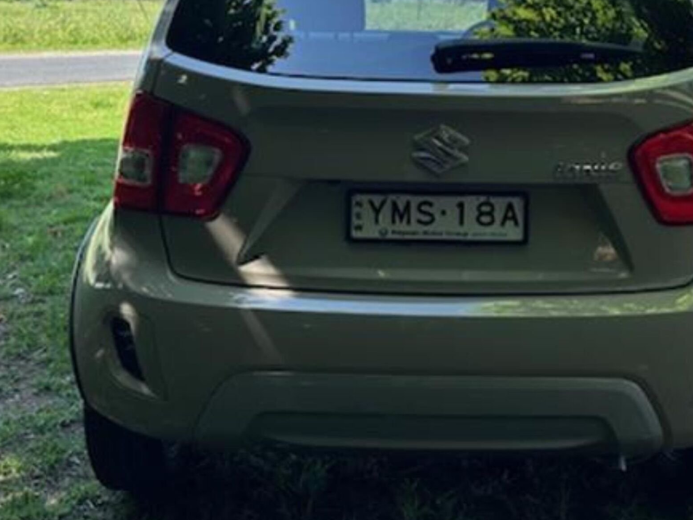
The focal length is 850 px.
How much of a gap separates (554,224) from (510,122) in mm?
249

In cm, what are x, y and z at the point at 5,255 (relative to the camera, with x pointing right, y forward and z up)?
(-178, 471, 4)

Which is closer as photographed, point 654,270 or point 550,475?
point 654,270

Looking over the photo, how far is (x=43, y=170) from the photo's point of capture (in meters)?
6.66

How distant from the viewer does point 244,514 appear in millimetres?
2481

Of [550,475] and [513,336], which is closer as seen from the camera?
[513,336]

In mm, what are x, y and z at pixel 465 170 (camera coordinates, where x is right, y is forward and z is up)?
(252, 1792, 190)

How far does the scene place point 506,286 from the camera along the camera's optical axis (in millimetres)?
1851

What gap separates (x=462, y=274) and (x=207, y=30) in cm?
83

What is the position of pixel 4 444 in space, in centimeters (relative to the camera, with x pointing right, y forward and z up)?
(-107, 288, -57)

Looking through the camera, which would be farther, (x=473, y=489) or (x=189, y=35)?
(x=473, y=489)

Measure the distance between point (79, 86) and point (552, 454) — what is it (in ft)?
40.2

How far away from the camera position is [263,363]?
1.86m

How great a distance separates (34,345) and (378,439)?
2161mm

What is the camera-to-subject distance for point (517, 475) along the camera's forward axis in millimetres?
2624

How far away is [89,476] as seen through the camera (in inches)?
106

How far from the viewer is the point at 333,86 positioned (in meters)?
1.81

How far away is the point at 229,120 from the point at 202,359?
0.51m

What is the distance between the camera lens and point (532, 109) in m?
1.77

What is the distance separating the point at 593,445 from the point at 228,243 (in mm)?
911

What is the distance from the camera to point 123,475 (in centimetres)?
238
